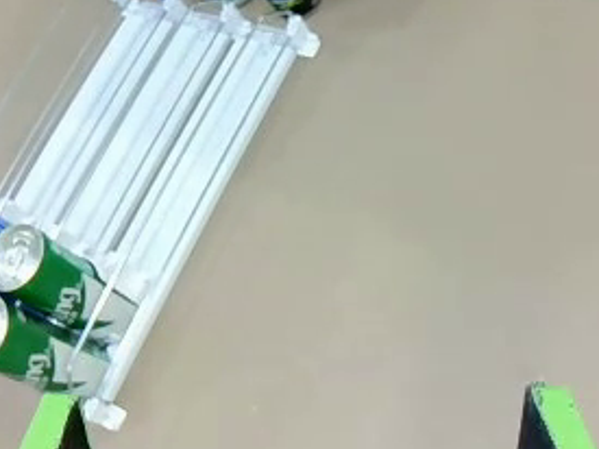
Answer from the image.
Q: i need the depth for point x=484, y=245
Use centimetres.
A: 57.2
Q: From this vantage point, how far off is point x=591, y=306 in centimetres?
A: 52.6
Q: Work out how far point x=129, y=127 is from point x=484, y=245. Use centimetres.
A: 35.3
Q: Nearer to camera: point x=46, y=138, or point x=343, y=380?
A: point x=343, y=380
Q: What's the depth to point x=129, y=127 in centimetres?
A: 73.4
